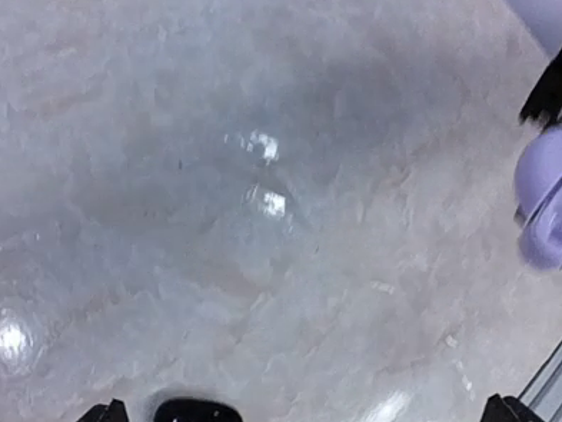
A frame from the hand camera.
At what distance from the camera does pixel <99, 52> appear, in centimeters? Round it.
36 centimeters
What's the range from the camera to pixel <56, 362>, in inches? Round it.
11 inches
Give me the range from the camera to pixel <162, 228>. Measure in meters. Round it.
0.33 meters
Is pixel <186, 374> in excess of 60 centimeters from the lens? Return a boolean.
false
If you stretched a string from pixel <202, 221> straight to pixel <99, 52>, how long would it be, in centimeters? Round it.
15 centimeters
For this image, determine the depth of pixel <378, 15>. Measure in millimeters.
498 millimeters
